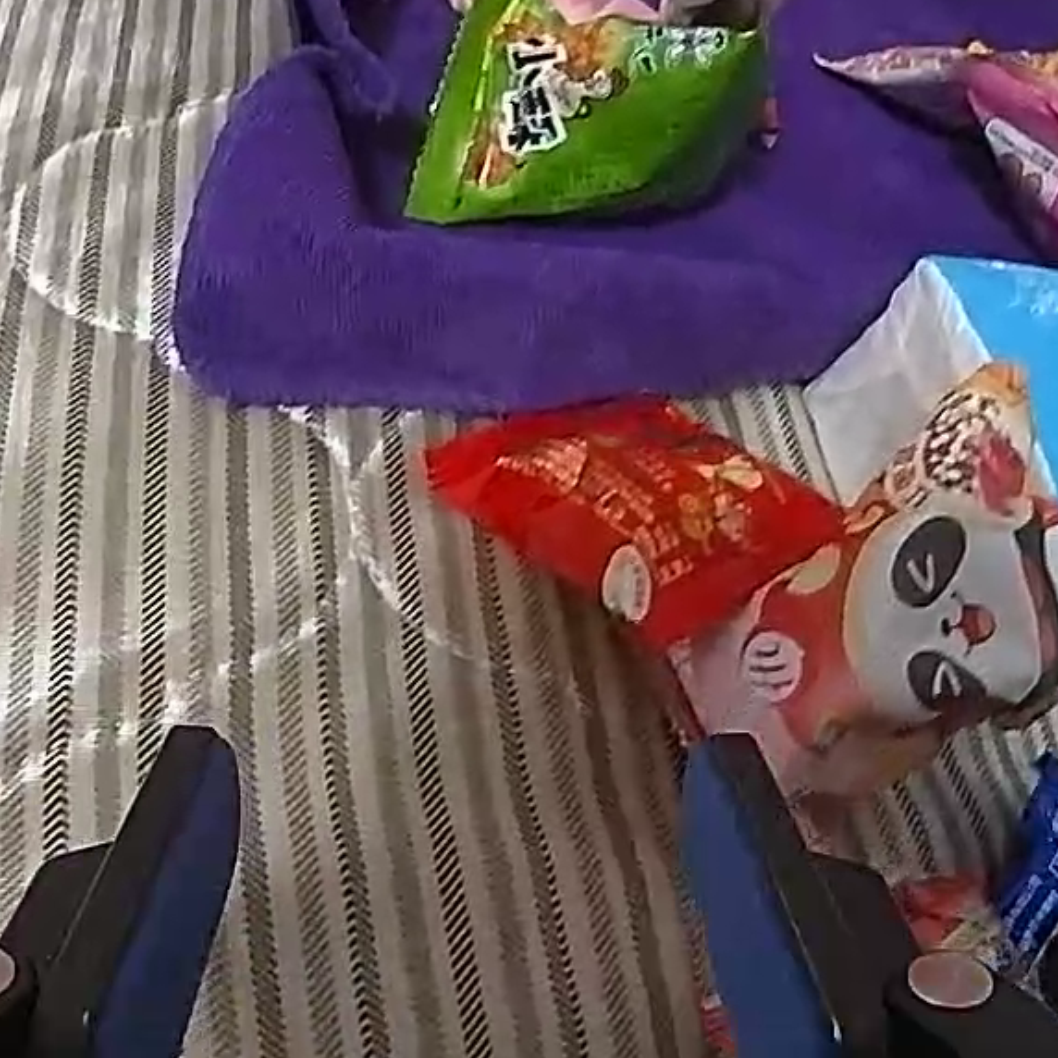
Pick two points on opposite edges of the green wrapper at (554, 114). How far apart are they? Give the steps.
True size ≈ 7.2 cm
Edges: (442, 81), (727, 165)
Size in the image = sqrt((727 - 442)^2 + (165 - 81)^2) = 297 px
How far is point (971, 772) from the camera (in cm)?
21.7
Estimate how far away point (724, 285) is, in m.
0.225
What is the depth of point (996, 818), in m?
0.210
